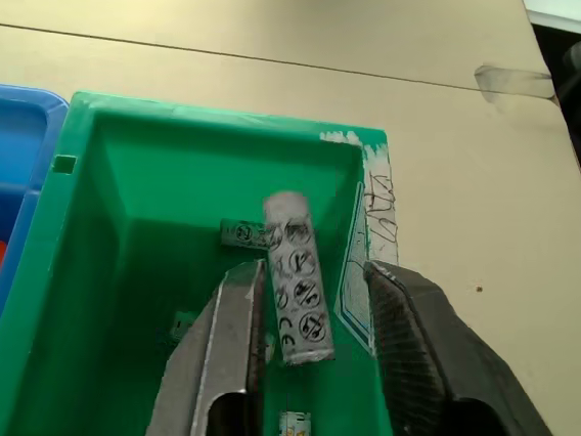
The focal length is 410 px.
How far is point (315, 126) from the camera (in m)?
0.16
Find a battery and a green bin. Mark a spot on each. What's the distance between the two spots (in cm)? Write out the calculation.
Battery: pixel (297, 280), depth ≈ 14.3 cm
Green bin: pixel (110, 308), depth ≈ 18.6 cm
Gap in the image plane ≈ 8.2 cm
Depth gap = 18.6 - 14.3 = 4.3 cm
Total distance = √(gap in the image plane² + depth gap²) = √(8.2² + 4.3²) = 9.3 cm
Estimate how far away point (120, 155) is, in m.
0.16
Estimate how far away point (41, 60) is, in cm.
25.9
